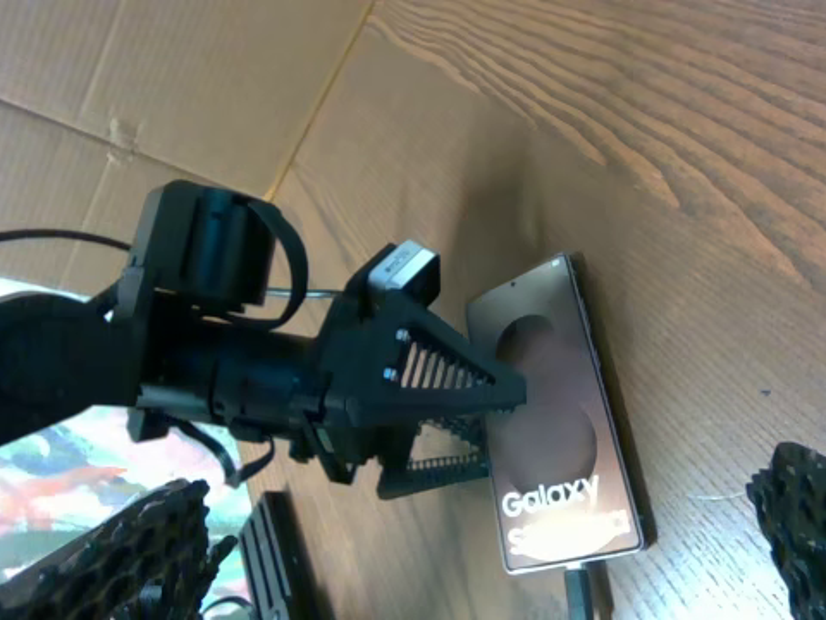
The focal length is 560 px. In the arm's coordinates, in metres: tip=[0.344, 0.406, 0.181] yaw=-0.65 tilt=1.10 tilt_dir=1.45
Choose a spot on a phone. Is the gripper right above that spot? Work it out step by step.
Phone: at (568, 519)
Where the gripper would land: (804, 548)
Error right in the picture ≈ -0.101 m
Error up in the picture ≈ 0.016 m
Picture right, in the arm's axes = (cos(yaw), sin(yaw)) = (cos(-0.65), sin(-0.65)) = (0.796, -0.605)
Picture up, in the arm's axes = (-sin(yaw), cos(yaw)) = (0.605, 0.796)
Move = error right · picture right + error up · picture up = -0.101 · (0.796, -0.605) + 0.016 · (0.605, 0.796) = (-0.071, 0.074) m
New position = tip + move = (0.344, 0.406) + (-0.071, 0.074) = (0.273, 0.480) m
Distance to move = √((-0.071)² + 0.074²) = 0.103 m
Lined up (within 0.02 m)? 0.103 ≥ 0.02, so no
